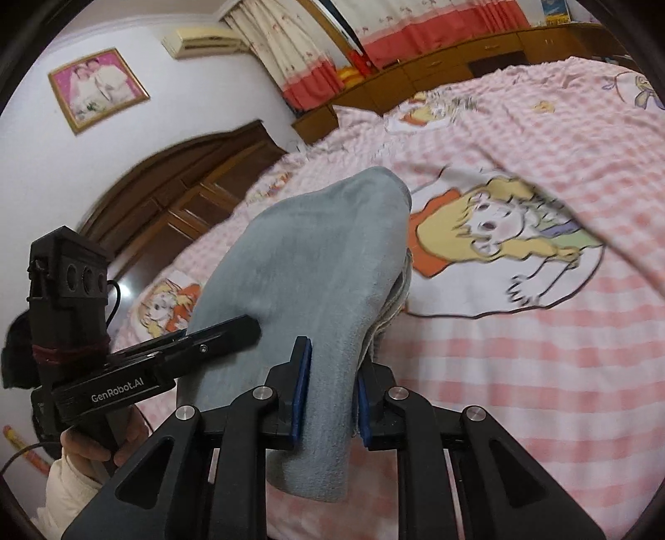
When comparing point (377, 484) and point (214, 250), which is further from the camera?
point (214, 250)

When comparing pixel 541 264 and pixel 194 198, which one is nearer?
pixel 541 264

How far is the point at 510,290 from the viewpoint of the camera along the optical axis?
0.584ft

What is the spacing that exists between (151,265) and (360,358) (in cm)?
105.0

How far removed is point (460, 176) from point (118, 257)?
1145mm

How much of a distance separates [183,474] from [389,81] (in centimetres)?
233.8

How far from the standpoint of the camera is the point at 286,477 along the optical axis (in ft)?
0.241

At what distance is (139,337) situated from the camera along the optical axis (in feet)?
1.656

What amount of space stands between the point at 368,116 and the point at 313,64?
4.862 ft

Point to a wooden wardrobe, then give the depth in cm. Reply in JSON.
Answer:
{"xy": [179, 199], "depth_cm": 107.3}

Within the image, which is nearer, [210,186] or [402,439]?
[402,439]

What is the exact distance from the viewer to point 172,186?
105.9 cm

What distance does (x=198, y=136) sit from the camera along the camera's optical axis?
120.3cm

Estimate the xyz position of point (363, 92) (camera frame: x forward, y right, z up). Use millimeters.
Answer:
(1731, 250, 1585)

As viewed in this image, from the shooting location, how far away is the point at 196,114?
1272mm

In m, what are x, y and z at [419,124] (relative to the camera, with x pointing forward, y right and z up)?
(0.595, 0.243, 0.436)

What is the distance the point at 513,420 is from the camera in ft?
0.375

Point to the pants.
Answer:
[315, 266]

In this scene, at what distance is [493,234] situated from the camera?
0.755 ft
